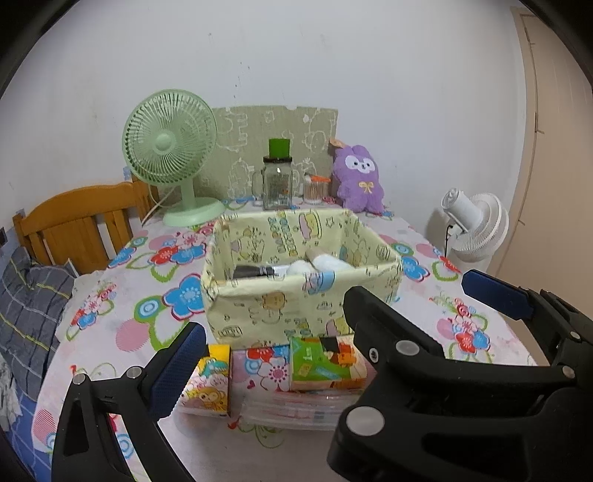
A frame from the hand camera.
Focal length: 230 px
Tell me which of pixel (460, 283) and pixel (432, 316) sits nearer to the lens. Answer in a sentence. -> Pixel (432, 316) is nearer the lens.
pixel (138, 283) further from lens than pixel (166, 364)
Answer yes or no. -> yes
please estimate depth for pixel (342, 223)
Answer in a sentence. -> Its depth is about 33.9cm.
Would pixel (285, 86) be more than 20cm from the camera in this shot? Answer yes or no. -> yes
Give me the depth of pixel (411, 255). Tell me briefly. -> About 41.8cm from the camera.
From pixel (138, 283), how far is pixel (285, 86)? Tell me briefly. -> Around 61.1cm, point to point.
